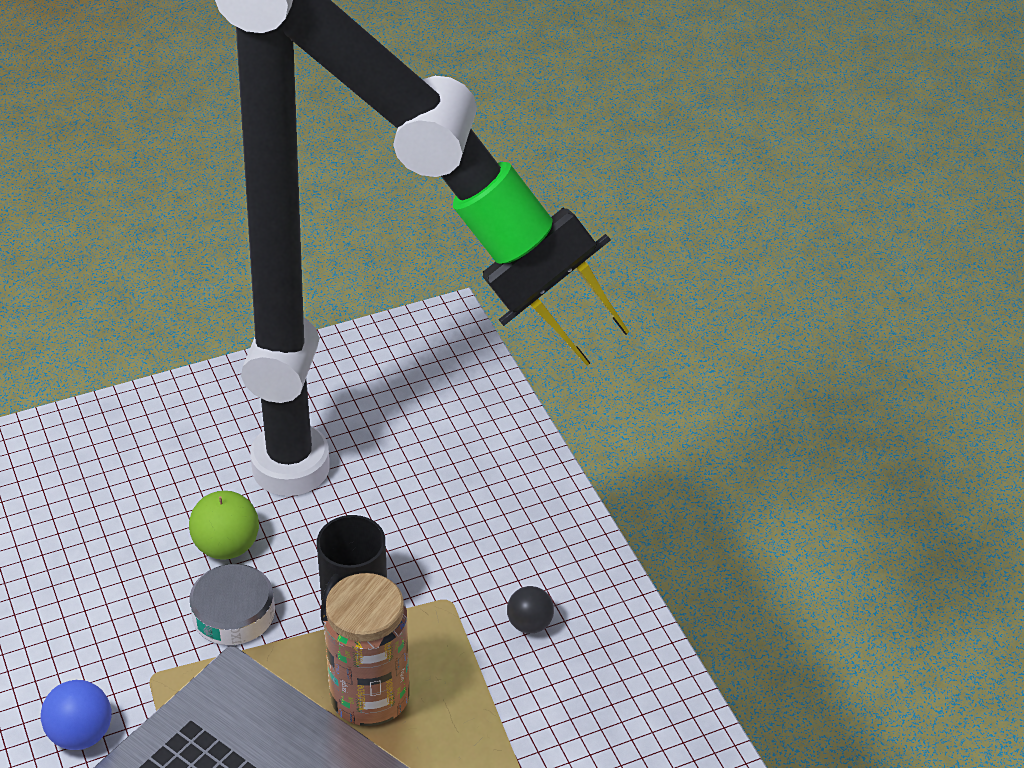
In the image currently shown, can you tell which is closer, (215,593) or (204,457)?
(215,593)

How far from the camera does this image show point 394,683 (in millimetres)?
1815

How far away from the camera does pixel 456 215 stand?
3632 millimetres

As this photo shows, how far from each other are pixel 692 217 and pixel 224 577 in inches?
74.56

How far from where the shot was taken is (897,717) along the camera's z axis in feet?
9.279

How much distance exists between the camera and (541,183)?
3706mm

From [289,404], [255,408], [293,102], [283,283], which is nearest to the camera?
[293,102]

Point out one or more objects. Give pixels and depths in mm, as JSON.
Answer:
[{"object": "ball", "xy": [76, 714], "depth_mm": 1786}, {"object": "can", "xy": [232, 604], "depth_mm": 1914}]

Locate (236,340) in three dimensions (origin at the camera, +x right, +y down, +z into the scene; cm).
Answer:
(-49.3, -7.8, 337.6)

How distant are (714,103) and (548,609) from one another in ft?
7.152

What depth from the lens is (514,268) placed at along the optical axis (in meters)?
1.813

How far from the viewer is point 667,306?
3461mm

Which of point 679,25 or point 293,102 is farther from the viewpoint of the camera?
point 679,25

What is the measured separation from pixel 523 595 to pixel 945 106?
91.46 inches

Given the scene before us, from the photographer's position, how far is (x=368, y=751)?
1.818 m

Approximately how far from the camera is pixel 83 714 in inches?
70.38

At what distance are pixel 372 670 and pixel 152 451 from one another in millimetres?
465

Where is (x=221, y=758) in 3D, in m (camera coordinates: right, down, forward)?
(-0.278, 0.359, 1.808)
